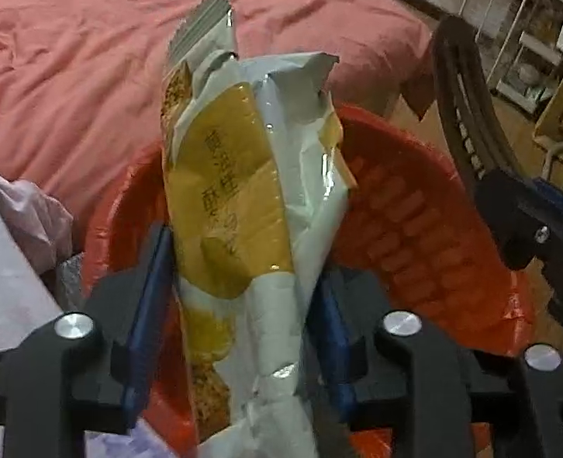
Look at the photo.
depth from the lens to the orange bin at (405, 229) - 15.1 in.
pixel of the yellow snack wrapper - (253, 237)
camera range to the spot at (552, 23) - 60.9 in.
